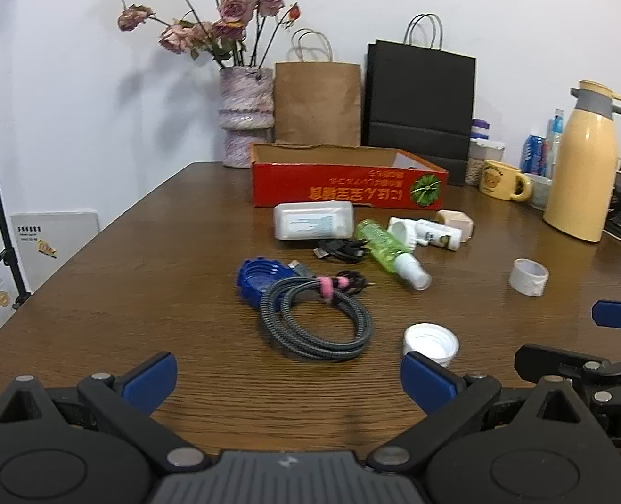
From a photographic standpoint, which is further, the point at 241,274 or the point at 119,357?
the point at 241,274

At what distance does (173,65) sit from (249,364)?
0.860 meters

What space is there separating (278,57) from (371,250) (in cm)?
65.1

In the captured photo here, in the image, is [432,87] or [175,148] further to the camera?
[175,148]

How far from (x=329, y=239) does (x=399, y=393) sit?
0.217m

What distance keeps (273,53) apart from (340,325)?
76.6cm

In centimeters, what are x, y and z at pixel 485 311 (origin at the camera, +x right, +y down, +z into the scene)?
(17.3, 5.6, 31.3)

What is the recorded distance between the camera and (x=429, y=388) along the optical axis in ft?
0.376

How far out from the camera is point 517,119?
2.788 ft

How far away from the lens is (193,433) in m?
0.178

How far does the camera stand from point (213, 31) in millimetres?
667

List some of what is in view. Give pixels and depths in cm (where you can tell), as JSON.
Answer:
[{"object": "coiled grey cable", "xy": [315, 321]}, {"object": "white cap", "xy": [431, 343], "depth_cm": 24.4}]

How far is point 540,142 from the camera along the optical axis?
2.685 feet

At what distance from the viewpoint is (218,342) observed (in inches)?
10.09

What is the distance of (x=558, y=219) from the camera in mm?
573

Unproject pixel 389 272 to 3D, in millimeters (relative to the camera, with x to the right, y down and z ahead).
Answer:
(86, 22, 375)

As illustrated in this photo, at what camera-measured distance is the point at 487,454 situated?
0.177 feet

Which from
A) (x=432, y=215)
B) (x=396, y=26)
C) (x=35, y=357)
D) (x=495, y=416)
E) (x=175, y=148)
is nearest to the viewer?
(x=495, y=416)
